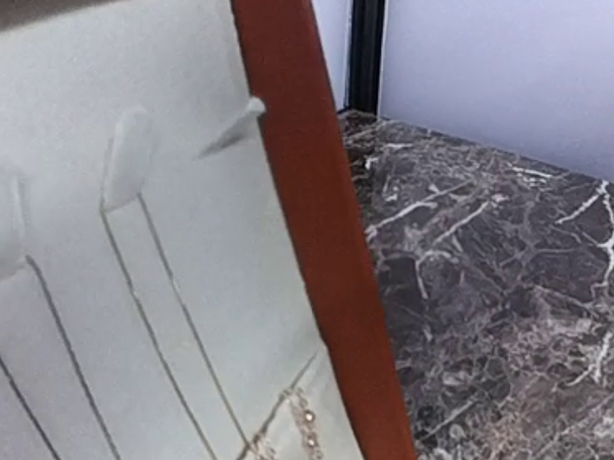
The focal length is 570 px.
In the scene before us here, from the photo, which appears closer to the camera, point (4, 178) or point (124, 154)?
point (4, 178)

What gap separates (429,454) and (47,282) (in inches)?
8.34

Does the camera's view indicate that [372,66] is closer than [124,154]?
No

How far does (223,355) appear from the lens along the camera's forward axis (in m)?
0.125

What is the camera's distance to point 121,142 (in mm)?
100

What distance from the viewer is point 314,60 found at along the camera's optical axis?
4.74 inches

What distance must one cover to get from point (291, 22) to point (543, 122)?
539 mm

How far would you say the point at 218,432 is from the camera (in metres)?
0.123

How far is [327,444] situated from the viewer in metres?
0.155

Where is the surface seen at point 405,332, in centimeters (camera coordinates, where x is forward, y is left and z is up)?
(32.3, -5.7, -6.0)

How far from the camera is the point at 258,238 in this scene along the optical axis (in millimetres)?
134

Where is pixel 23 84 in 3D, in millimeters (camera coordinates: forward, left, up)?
(81, 46, 23)

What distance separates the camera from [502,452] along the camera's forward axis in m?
0.244

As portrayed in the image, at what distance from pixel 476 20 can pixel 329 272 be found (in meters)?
0.534

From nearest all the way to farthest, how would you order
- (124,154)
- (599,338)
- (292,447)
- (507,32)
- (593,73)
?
(124,154)
(292,447)
(599,338)
(593,73)
(507,32)

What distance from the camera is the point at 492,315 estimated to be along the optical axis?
33.2cm

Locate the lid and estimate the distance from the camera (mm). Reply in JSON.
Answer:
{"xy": [299, 114], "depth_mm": 128}
